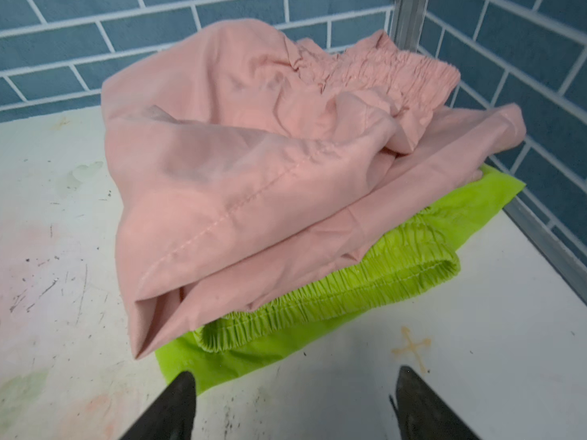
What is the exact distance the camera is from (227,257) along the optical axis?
119mm

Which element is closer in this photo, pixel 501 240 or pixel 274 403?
pixel 274 403

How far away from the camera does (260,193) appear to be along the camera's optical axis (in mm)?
122

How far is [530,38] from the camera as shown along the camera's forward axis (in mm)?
259

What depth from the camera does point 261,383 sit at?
0.16 metres

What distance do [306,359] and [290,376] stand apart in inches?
0.51

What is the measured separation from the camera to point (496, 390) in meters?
0.15

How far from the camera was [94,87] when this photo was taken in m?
0.41

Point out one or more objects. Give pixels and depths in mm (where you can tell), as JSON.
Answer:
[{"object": "lime-green shorts", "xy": [357, 283], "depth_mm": 180}, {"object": "pink shorts", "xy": [232, 164]}]

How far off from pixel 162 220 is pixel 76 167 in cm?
28.2

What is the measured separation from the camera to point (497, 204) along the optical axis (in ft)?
0.74

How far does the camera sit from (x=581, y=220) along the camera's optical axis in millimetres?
238

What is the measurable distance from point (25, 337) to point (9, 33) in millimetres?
386

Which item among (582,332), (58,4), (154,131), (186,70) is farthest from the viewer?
(58,4)

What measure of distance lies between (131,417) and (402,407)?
0.16 metres

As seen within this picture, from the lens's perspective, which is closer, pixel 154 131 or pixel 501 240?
pixel 154 131

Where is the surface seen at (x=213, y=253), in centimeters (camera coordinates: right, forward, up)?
(-3.5, 11.6, -1.4)

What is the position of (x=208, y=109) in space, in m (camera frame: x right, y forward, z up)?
(-0.076, 0.241, 0.092)
